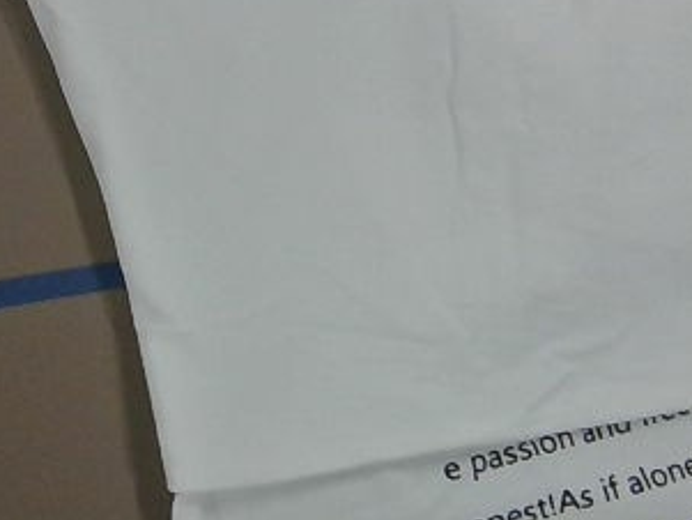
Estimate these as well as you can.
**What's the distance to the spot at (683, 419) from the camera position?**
That's 425 mm.

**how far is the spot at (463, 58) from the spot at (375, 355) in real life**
Just about 125 mm.

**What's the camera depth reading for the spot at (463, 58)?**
Its depth is about 430 mm.

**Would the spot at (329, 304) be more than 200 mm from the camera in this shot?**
yes

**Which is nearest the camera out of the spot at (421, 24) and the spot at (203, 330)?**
The spot at (203, 330), I think.

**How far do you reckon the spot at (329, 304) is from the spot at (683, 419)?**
Estimated: 146 mm.

